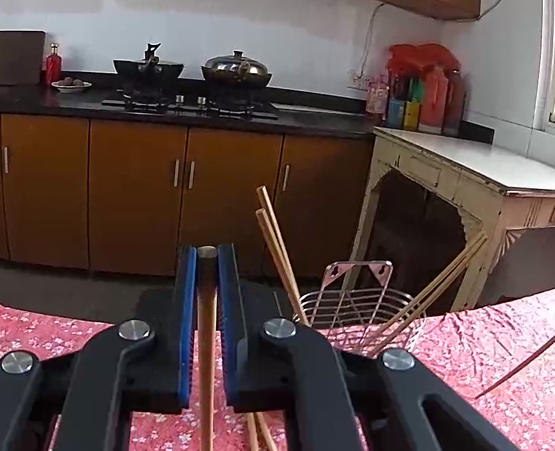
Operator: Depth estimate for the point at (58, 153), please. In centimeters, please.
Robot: 123.8 cm
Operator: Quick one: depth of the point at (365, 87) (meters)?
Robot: 2.050 m
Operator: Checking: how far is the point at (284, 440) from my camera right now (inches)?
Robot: 14.1 in
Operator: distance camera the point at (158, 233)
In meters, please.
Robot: 1.490 m
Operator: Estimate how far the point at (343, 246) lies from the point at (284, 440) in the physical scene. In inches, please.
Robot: 56.6 in
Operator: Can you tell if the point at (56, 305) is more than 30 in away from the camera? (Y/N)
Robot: Y
